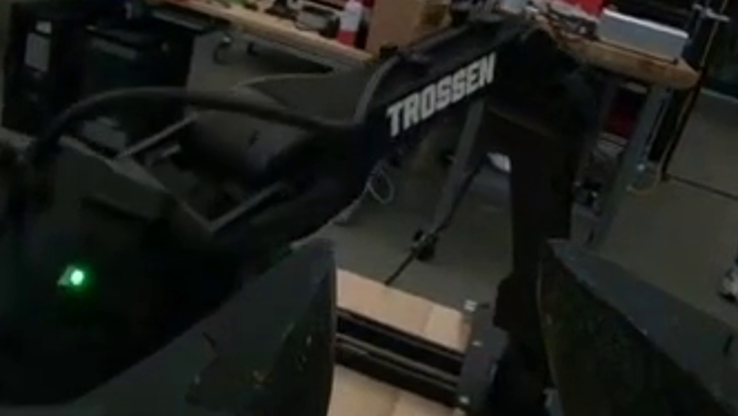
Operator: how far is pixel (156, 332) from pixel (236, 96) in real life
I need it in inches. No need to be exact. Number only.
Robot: 4
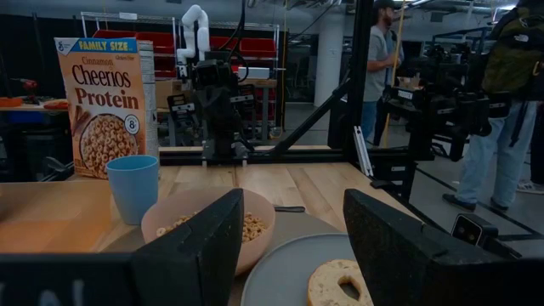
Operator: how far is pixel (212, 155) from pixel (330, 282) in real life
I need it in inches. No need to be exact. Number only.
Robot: 21
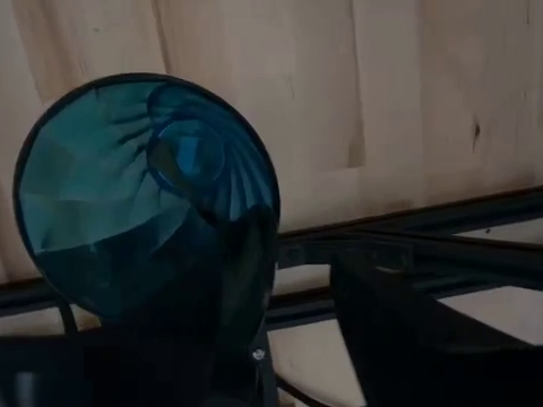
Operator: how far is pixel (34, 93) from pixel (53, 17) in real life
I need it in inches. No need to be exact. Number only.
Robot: 2
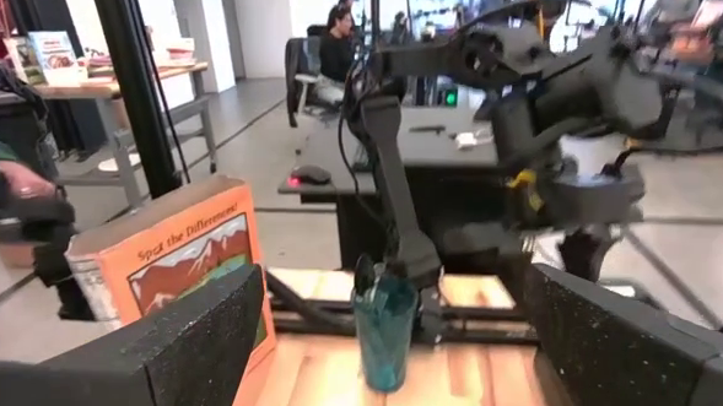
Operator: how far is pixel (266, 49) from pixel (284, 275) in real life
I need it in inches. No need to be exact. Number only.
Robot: 234
